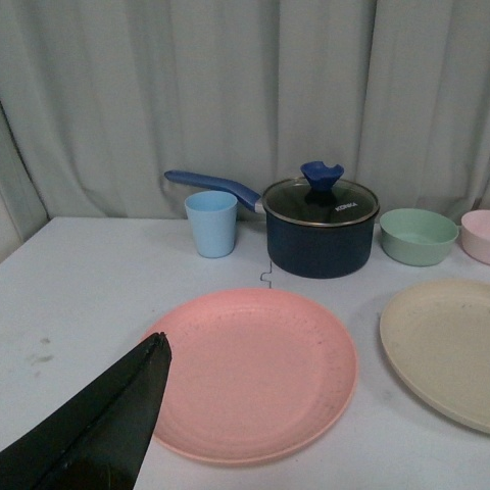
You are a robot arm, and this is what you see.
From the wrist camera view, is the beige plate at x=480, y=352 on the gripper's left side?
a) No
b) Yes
a
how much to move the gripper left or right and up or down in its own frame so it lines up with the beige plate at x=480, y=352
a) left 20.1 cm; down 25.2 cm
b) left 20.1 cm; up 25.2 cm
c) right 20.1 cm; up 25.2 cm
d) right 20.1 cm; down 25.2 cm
d
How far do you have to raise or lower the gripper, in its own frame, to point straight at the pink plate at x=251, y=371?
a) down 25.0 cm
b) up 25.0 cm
a
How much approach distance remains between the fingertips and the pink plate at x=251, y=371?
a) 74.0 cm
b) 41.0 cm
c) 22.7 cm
c
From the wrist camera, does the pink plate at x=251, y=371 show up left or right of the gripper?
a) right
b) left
b
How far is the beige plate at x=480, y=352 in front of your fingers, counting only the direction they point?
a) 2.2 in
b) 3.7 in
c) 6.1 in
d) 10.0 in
d
